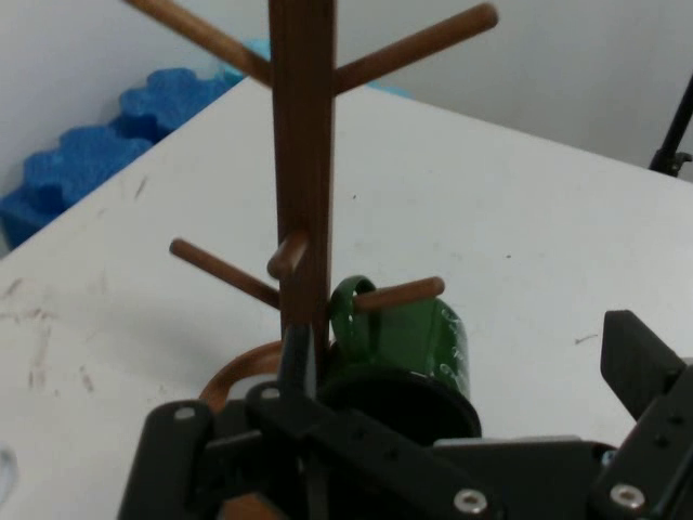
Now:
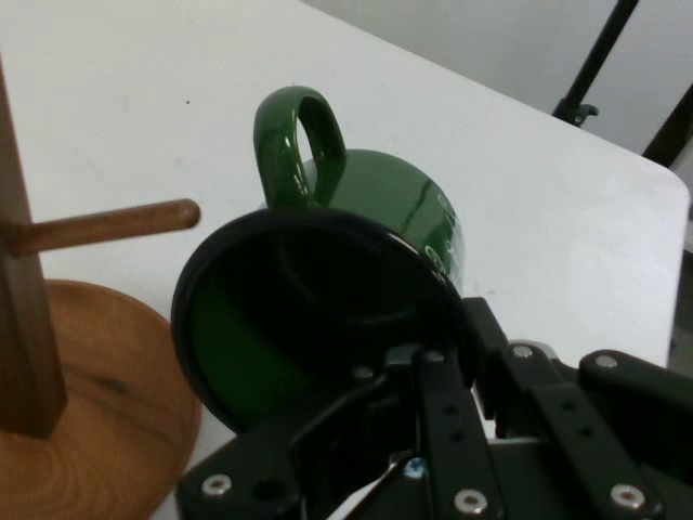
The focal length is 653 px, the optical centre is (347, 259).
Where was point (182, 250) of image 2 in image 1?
hidden
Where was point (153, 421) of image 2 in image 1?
hidden
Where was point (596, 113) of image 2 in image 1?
[689, 159]
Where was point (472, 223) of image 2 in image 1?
[596, 270]
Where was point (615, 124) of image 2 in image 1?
out of view
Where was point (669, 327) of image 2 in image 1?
out of view
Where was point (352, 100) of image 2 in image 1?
[480, 178]
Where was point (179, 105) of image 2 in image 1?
[348, 199]
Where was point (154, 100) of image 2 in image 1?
hidden
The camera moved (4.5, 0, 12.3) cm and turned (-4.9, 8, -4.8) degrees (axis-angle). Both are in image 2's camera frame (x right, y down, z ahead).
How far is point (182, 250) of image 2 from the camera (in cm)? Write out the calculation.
Same point in image 1: hidden, so can't triangulate
Depth by eye ≈ 39.1 cm
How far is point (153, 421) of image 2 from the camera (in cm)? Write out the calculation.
Same point in image 1: hidden, so can't triangulate
Depth by eye ≈ 30.3 cm
